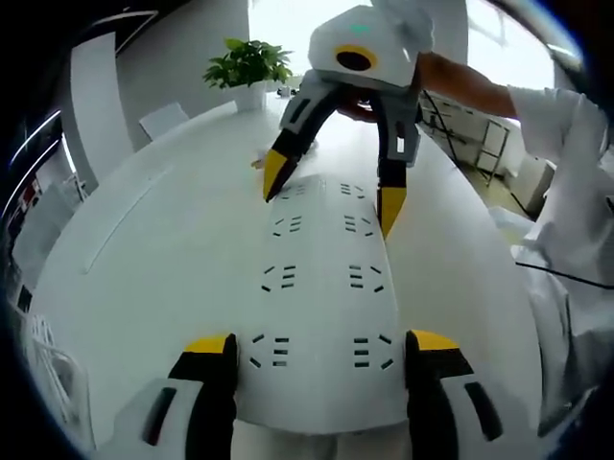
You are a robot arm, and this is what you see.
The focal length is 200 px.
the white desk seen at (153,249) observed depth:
0.177m.
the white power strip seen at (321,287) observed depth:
0.108m.
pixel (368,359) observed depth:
0.082m.
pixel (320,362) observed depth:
0.079m.
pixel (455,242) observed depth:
0.168m.
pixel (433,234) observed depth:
0.177m.
